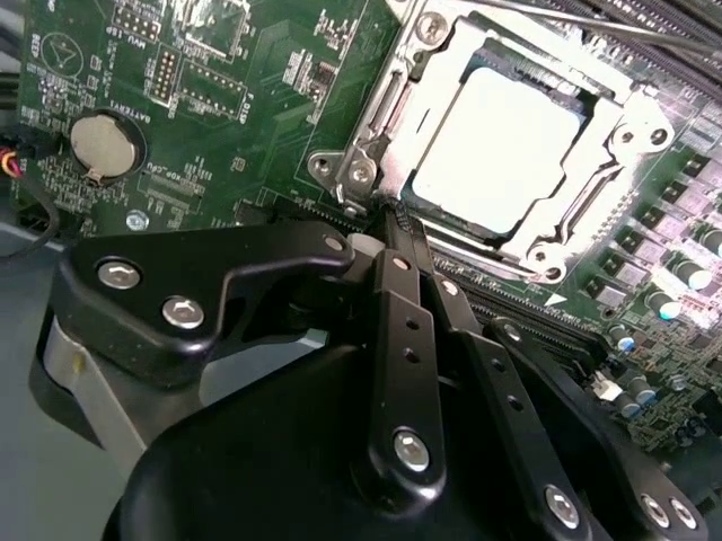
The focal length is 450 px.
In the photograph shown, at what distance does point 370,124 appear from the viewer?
137mm

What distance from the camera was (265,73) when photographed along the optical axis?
0.446 ft

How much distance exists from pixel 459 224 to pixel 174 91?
103 mm

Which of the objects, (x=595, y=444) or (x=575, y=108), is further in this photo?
(x=575, y=108)

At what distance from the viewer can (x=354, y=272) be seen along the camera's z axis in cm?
11.7

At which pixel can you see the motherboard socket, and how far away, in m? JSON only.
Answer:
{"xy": [615, 130], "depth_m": 0.137}

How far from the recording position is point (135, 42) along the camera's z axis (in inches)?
5.21

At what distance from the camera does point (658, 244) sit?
0.15 metres

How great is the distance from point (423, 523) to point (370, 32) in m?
0.12

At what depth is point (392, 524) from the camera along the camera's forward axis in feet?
0.21

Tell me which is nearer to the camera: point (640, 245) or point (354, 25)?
point (354, 25)

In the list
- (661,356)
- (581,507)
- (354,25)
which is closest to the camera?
(581,507)

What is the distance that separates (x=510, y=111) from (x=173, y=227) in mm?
120

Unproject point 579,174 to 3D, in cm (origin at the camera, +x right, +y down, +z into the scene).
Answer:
(7.1, -3.0, 14.3)

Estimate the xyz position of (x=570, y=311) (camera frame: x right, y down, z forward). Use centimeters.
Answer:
(8.3, 1.8, 17.6)

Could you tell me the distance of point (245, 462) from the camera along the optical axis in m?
0.06

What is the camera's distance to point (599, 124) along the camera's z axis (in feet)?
0.44

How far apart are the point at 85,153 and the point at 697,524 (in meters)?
0.18
